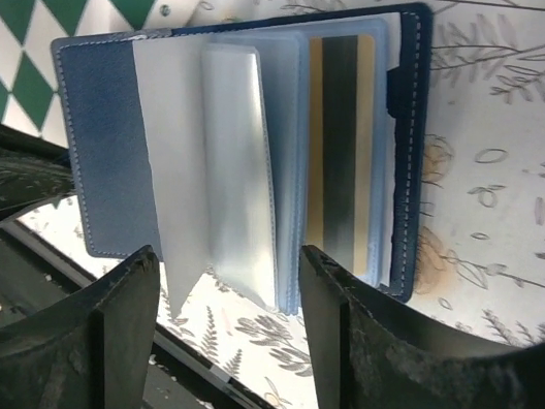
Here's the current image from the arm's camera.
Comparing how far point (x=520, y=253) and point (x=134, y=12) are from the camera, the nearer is point (x=520, y=253).
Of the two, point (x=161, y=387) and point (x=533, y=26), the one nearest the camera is point (x=533, y=26).
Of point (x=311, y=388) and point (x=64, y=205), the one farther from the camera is point (x=64, y=205).
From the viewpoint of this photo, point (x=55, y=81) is 0.25 m away.
